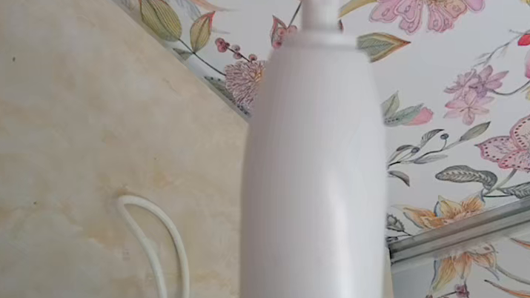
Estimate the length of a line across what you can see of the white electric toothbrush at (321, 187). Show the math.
Physical size ≈ 2.0 cm
Edges: (243, 186), (385, 189)
Size in pixels = √((385 − 243)² + (189 − 186)²) = 142 px
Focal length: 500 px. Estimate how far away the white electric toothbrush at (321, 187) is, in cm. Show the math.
Distance = focal length × physical size / size in pixels = 500 × 2.0 / 142 = 7.0 cm
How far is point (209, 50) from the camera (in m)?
0.609
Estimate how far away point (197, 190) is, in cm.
53.2
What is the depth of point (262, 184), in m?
0.068
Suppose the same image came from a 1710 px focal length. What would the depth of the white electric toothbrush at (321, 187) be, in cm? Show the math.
Distance = focal length × physical size / size in pixels = 1710 × 2.0 / 142 = 24.1 cm
